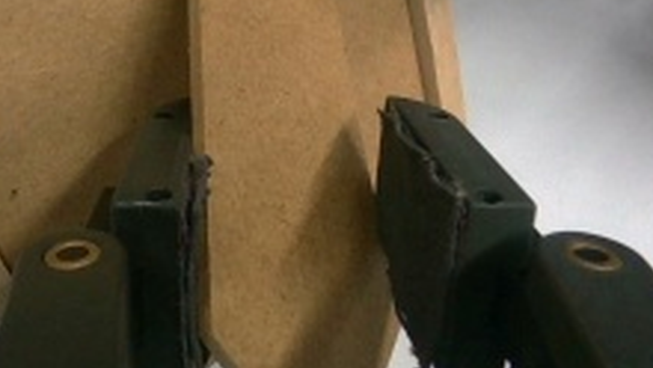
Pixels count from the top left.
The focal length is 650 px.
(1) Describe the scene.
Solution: Two dark gripper fingers with worn, rough inner pads reach in from the bottom of the view. Between them is a brown, wood-like board, with more of the same brown material to the left. A pale, blurry surface shows on the right.
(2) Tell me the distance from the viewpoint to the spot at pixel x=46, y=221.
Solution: about 102 millimeters
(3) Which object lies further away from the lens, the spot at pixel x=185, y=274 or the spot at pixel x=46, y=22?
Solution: the spot at pixel x=46, y=22
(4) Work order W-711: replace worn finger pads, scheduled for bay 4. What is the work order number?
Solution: The work order number is W-711.
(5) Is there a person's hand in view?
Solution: No, there is no hand in view.
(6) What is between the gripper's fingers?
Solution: A brown, wood-like board
